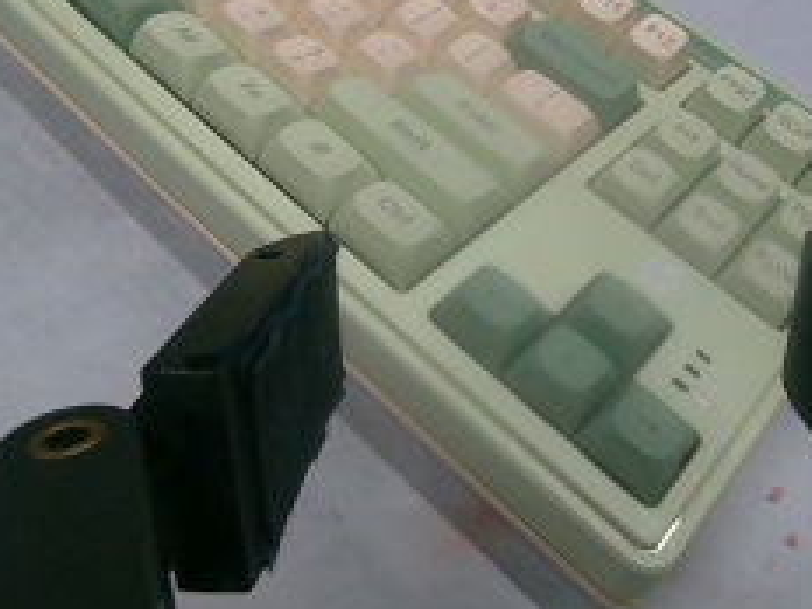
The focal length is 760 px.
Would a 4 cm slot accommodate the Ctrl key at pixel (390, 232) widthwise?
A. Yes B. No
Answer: A. Yes
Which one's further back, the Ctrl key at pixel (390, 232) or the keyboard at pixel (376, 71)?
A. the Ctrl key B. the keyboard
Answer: B. the keyboard
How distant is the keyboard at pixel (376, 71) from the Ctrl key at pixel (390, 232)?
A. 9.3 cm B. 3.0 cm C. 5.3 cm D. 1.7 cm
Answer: C. 5.3 cm
